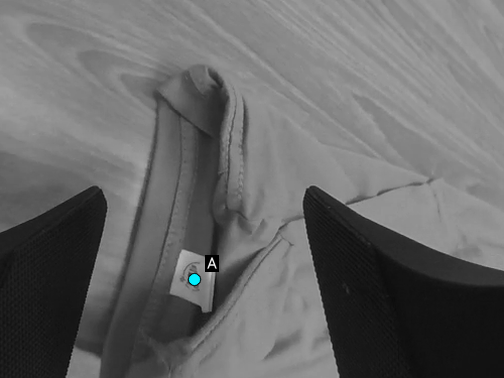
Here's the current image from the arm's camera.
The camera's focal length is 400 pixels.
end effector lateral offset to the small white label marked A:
Left 0.8 centimeters
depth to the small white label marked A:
21.8 centimeters
